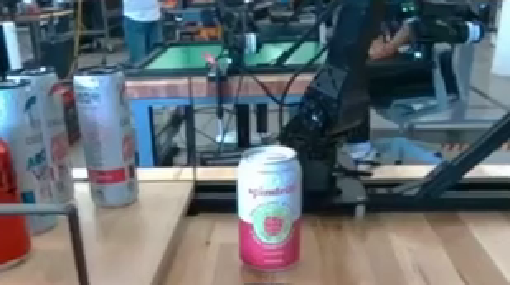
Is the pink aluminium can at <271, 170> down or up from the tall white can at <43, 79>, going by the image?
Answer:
Down.
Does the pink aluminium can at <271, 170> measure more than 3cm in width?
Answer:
Yes.
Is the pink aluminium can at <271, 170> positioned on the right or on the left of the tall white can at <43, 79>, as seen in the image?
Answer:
Right.
